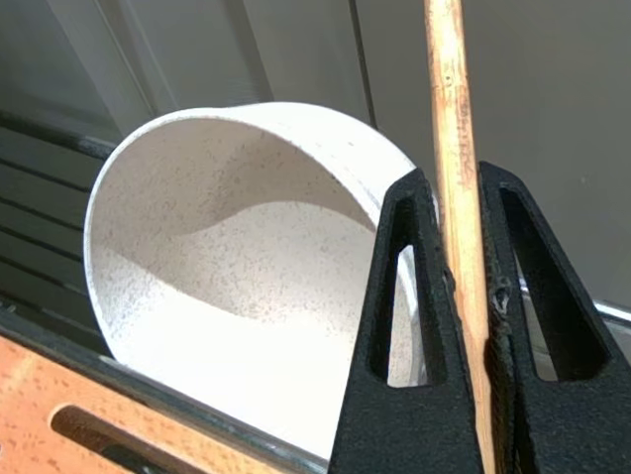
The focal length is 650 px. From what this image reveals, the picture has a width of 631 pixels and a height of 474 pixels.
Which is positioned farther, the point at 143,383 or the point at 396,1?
the point at 396,1

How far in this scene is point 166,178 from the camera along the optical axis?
22.5 cm

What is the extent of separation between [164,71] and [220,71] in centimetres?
3.4

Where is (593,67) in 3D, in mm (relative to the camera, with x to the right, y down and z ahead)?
(112, -68, 246)

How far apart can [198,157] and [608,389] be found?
0.544 feet

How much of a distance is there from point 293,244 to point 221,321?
4.1 cm

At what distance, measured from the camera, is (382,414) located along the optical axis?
81mm

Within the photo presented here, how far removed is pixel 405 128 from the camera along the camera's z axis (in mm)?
341

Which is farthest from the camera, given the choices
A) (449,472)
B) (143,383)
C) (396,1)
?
(396,1)

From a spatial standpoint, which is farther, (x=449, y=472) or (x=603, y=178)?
(x=603, y=178)

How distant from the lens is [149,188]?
0.735ft

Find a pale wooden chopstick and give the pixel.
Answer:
(453, 143)

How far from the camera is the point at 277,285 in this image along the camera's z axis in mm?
253

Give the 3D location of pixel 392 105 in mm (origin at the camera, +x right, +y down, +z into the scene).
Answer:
(40, -68, 331)

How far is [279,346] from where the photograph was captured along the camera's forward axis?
0.25 m

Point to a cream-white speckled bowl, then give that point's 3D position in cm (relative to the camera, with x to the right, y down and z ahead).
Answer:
(230, 272), at (-3.2, 1.3, 25.6)

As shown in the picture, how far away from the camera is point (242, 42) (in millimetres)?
352

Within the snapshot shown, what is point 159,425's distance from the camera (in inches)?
7.41
